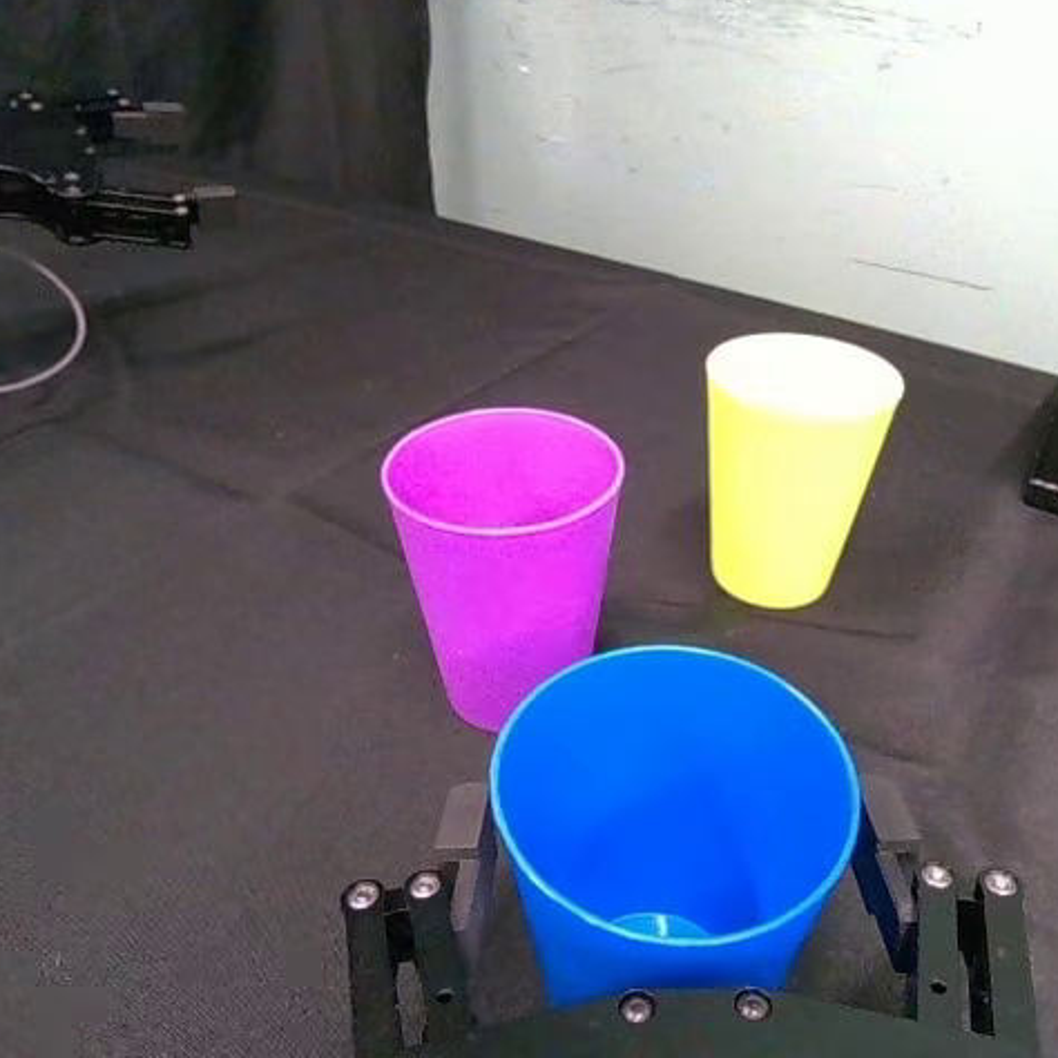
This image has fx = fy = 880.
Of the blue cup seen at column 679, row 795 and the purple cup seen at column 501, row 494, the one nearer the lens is the blue cup.
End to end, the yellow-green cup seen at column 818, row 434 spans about 3.7 inches.
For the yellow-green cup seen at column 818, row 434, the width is 2.1 inches.
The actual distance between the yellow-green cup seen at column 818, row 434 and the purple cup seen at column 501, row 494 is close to 3.8 inches.
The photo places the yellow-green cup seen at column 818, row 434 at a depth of 10.3 inches.
